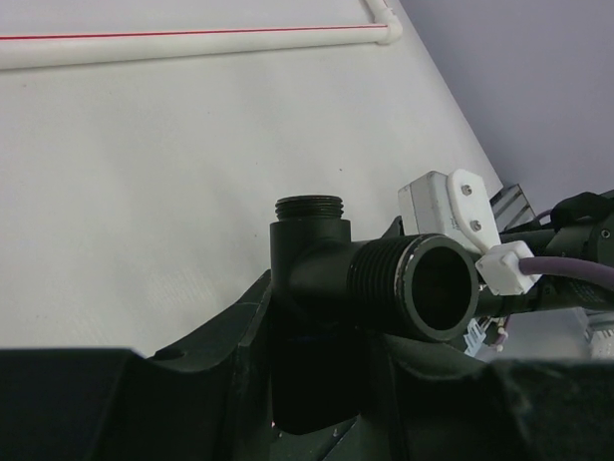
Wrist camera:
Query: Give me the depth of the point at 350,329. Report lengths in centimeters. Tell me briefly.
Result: Somewhere near 10.6 centimetres.
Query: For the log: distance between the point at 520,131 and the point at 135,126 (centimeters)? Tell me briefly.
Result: Around 65.7 centimetres, point to point.
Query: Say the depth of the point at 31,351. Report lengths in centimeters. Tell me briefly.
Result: The point at 31,351 sits about 3.5 centimetres away.
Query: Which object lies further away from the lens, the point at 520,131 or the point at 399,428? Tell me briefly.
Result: The point at 520,131 is further.
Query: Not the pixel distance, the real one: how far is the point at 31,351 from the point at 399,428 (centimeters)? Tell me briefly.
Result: About 4.9 centimetres apart.
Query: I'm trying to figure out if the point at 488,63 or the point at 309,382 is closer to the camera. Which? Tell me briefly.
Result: the point at 309,382
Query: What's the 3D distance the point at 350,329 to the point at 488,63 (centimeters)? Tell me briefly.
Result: Close to 74.6 centimetres.
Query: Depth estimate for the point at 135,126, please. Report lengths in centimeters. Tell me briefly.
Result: Roughly 33.8 centimetres.
